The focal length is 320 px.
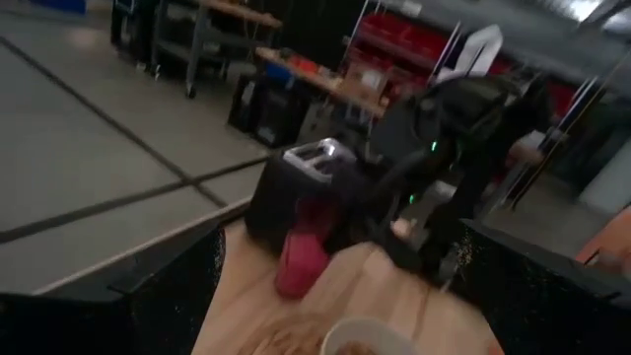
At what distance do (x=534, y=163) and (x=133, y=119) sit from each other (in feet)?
10.290

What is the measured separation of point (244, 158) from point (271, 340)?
244.6 centimetres

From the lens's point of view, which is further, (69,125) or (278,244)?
(69,125)

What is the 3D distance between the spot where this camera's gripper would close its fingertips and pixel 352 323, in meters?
0.353

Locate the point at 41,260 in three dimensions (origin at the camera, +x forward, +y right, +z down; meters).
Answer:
(1.292, -1.128, 0.329)

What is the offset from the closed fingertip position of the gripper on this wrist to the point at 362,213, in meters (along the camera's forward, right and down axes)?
(0.279, 0.044, 0.021)

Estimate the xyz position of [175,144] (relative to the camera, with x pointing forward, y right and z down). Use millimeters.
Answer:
(2524, -1123, -285)

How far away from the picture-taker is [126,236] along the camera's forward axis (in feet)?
5.136

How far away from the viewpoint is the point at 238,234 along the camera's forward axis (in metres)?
0.604

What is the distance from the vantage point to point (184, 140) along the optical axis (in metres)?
2.628

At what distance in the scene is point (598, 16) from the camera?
383.2 centimetres

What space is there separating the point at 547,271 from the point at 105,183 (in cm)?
217.5

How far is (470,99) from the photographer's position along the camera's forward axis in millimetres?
347

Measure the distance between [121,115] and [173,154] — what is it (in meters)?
0.643

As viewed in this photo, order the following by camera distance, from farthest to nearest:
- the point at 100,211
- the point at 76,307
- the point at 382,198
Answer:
the point at 100,211, the point at 382,198, the point at 76,307

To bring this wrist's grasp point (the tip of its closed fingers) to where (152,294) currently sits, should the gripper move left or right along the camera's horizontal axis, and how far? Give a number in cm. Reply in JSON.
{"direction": "left", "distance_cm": 4.4}

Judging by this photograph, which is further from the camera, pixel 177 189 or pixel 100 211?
pixel 177 189

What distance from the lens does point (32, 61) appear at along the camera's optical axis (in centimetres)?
279.0

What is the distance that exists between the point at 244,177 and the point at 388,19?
10.475ft

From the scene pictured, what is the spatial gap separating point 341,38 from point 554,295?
4.877 m

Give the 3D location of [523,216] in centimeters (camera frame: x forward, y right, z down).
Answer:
(407.3, 264.4, 46.4)

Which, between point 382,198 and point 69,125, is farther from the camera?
point 69,125

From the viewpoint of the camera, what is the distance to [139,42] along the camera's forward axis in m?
3.492

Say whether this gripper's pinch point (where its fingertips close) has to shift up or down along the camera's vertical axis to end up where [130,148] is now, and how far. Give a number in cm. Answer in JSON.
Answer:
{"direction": "up", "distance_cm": 24.5}

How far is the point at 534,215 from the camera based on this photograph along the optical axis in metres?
4.306

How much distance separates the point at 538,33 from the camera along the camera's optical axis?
4.100 m

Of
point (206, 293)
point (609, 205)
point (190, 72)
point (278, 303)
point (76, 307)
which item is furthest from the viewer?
point (609, 205)
